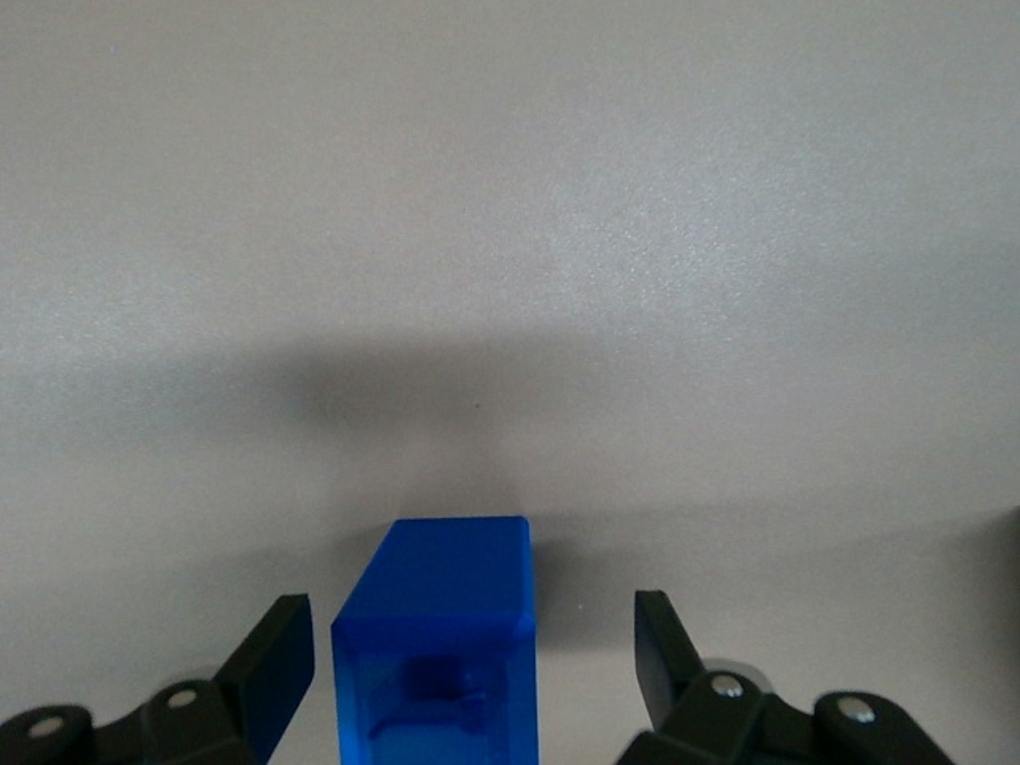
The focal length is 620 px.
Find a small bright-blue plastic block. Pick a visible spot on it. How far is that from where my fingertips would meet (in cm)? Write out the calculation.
Where the fingertips would meet: pixel (478, 594), depth ≈ 15.5 cm
Small bright-blue plastic block: pixel (434, 630), depth ≈ 13.8 cm
Forward = object depth - fingertip depth = 13.8 - 15.5 = -1.7 cm
Right of the fingertips ≈ -0.9 cm
Down from the fingertips ≈ 0.2 cm
Distance = sqrt(forward^2 + right^2 + down^2) = sqrt((-1.7)^2 + (-0.9)^2 + 0.2^2) = 1.9 cm
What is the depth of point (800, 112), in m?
0.19
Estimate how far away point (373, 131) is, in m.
0.19
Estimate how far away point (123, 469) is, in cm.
20.4
